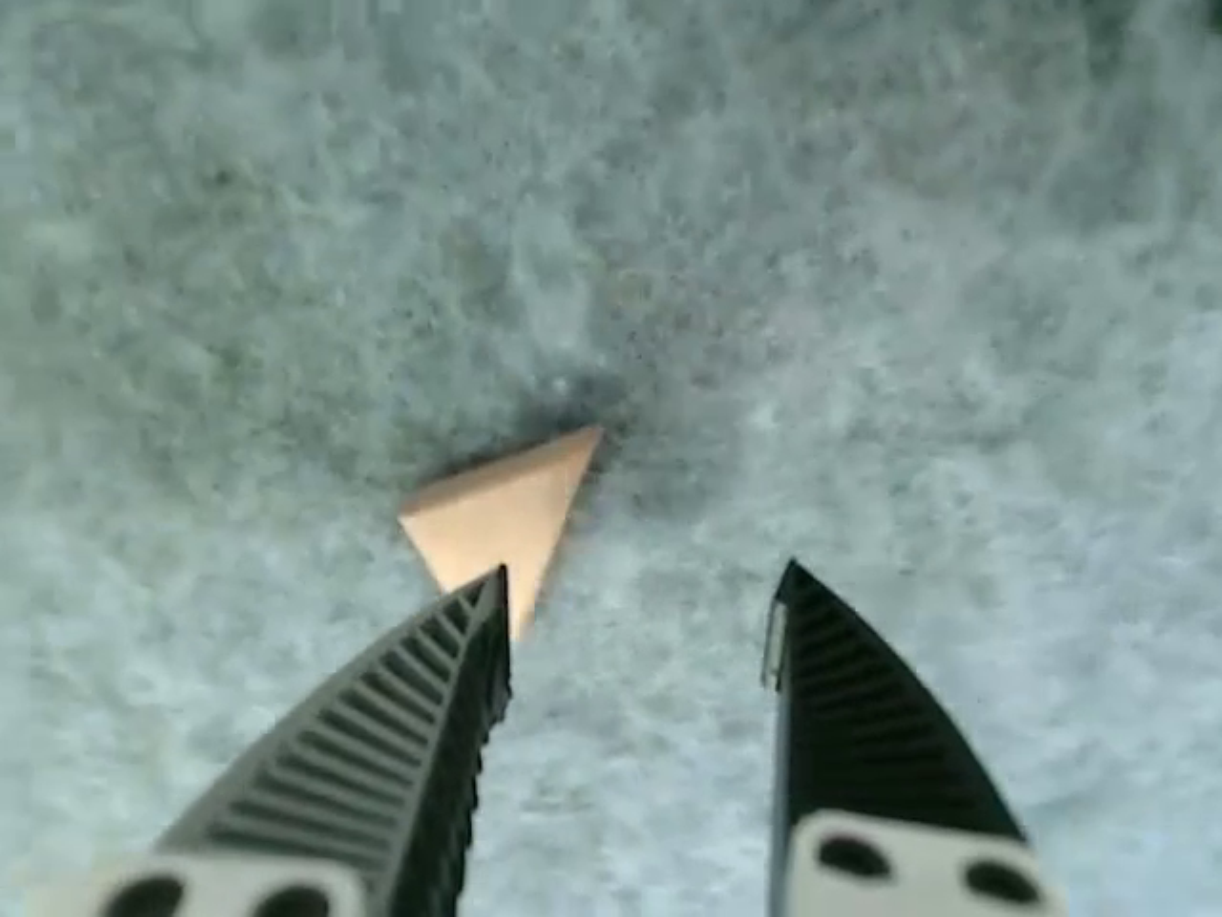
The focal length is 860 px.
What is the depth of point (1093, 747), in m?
0.167
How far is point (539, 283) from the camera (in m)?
0.134
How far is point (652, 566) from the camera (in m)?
0.154
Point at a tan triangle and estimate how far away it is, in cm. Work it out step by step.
Location: (501, 512)
Edge pixels: (430, 483), (562, 534)
Size in pixels = √((562 − 430)² + (534 − 483)²) = 142 px
True size ≈ 2.4 cm
Distance = focal length × true size ÷ size in pixels = 860 × 2.4 ÷ 142 = 14.5 cm
